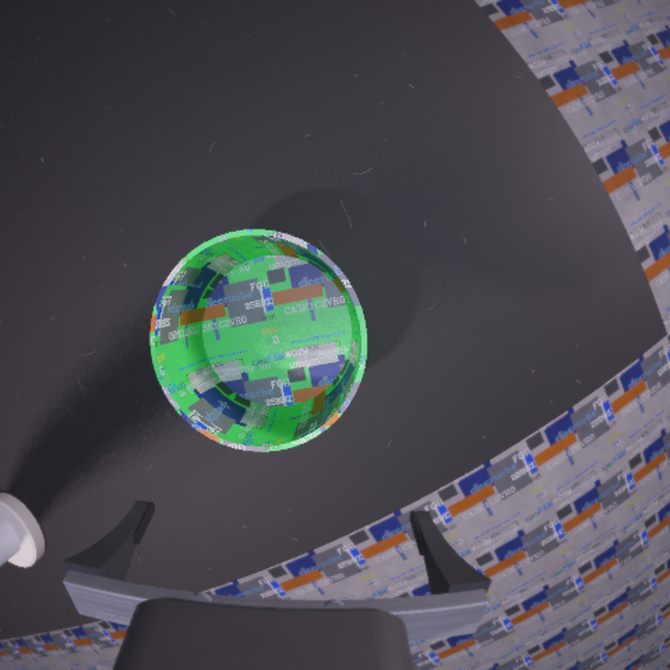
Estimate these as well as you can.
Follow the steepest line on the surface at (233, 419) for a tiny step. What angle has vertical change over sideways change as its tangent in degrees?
86
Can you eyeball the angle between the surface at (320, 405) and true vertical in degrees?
7
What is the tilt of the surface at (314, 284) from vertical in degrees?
90
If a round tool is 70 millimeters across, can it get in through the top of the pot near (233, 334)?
Yes.
